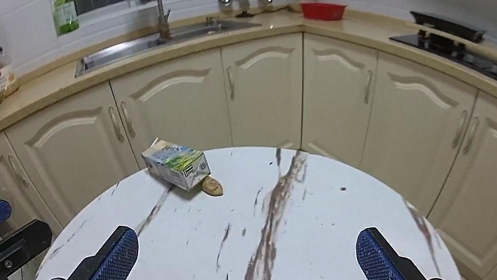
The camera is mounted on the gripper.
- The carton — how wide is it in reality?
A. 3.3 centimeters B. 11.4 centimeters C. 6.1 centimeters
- C
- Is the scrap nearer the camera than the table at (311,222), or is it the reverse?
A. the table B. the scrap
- A
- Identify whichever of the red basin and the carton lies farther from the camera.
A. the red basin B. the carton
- A
